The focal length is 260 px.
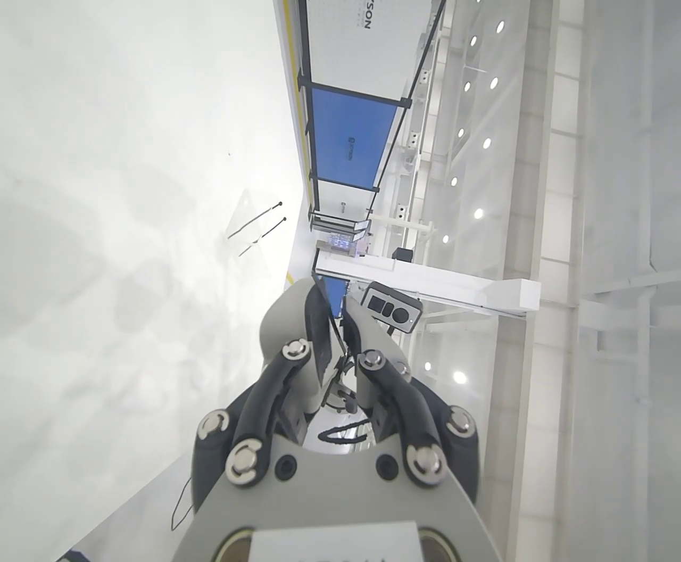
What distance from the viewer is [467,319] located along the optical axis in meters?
4.612

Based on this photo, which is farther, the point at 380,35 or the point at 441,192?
the point at 441,192

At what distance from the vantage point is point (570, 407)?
3.331 meters

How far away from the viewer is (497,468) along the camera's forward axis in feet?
12.106

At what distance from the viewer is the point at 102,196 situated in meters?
0.144

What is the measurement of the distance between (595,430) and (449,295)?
2420 mm

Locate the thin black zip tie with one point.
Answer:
(339, 339)

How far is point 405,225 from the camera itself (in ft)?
16.283

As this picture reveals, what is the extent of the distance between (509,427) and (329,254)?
12.908 feet

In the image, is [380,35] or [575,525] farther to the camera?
[575,525]

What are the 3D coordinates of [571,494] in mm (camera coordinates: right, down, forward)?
(3049, 2577, 2974)

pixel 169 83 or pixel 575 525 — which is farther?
pixel 575 525

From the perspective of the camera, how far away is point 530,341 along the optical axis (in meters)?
3.569

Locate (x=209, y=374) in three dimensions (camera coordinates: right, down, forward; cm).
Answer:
(-18.2, 11.0, 33.9)

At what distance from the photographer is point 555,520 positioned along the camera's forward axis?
10.180 ft

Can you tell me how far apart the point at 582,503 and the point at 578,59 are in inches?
257.71

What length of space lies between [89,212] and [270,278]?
1.346ft

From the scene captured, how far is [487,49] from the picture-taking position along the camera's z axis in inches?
188.40
